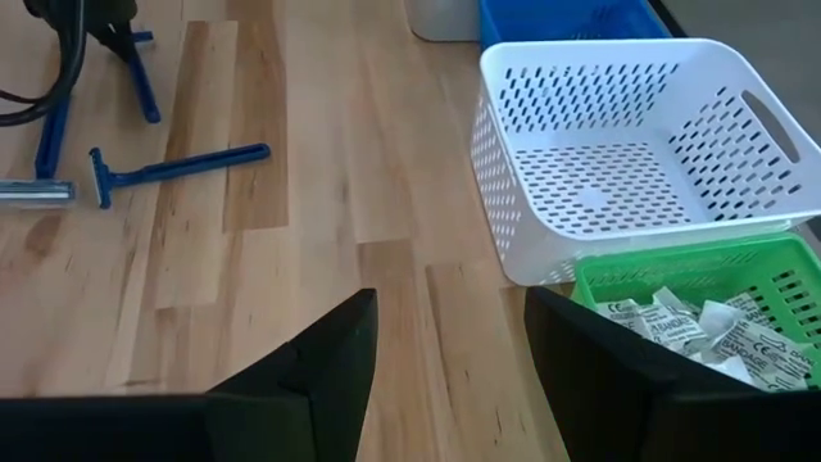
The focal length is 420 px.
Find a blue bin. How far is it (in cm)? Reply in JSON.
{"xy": [517, 19], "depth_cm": 37.5}
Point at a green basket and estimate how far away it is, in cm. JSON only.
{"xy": [765, 267], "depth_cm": 26.3}
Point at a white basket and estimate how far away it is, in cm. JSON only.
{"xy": [631, 161], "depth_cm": 34.3}
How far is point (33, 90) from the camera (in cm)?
32.3
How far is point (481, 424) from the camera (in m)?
0.235
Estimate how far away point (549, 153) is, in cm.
33.9
